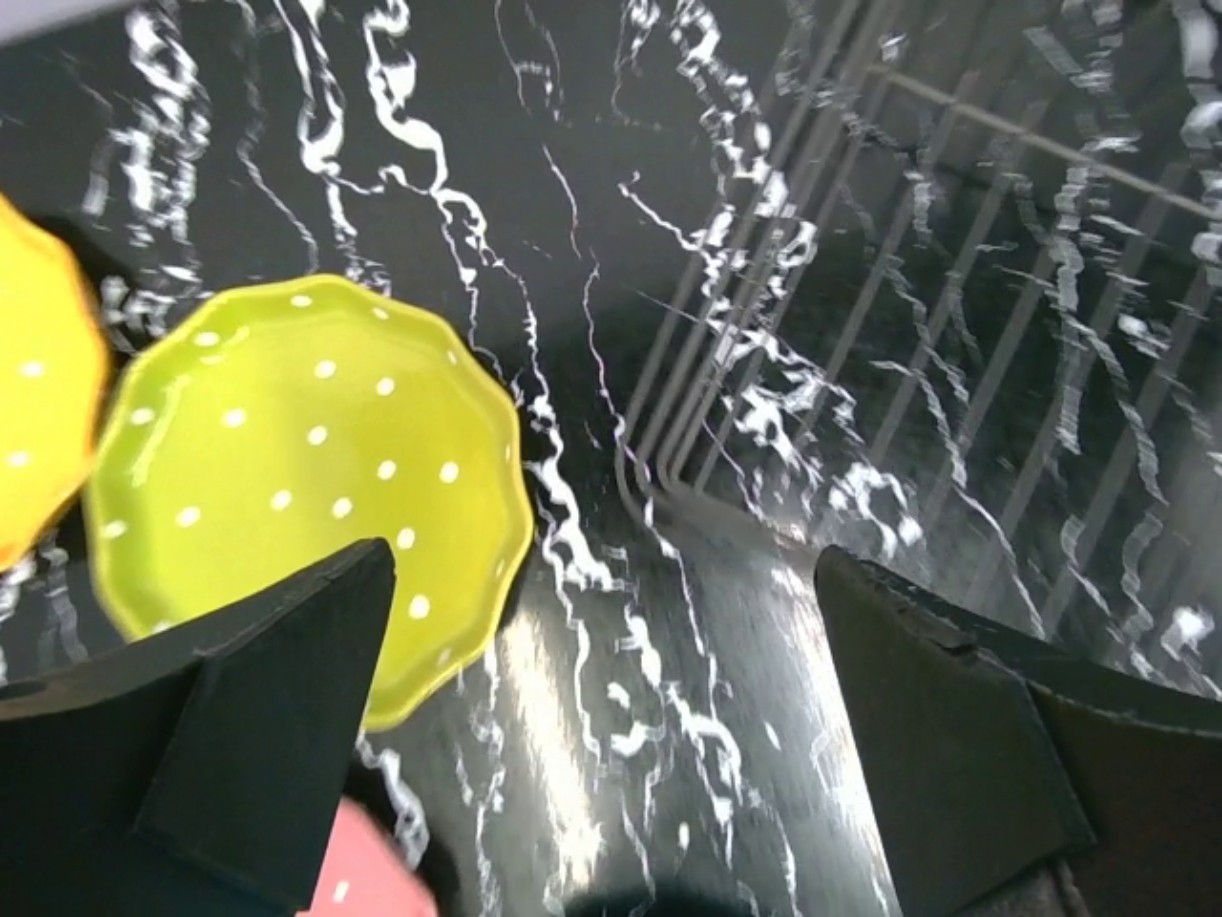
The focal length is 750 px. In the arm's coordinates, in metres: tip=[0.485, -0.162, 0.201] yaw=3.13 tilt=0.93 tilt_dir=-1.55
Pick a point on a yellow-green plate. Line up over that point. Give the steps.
Yellow-green plate: at (306, 478)
Spot straight below the gripper: (627, 533)
Error right in the image ~ -0.143 m
Error up in the image ~ 0.022 m
Image right, in the arm's axes = (cos(yaw), sin(yaw)) = (cos(3.13), sin(3.13)) = (-1.000, 0.012)
Image up, in the arm's axes = (-sin(yaw), cos(yaw)) = (-0.012, -1.000)
Move = error right * image right + error up * image up = -0.143 * (-1.000, 0.012) + 0.022 * (-0.012, -1.000) = (0.143, -0.024) m
New position = tip + move = (0.485, -0.162) + (0.143, -0.024) = (0.628, -0.186) m
Length of the move = sqrt(0.143**2 + (-0.024)**2) = 0.145 m
Lined up before moving (within 0.02 m)? 0.145 >= 0.02, so no
